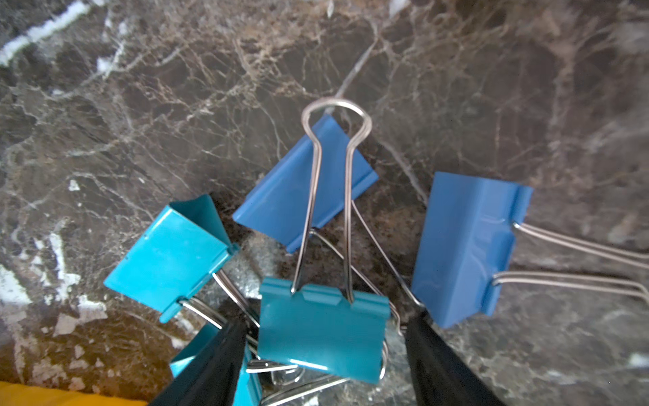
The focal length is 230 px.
The TCP reaches the blue clip near (467, 243) after a tool-frame translation of 0.048 metres to the right, 0.043 metres up and 0.000 metres back.
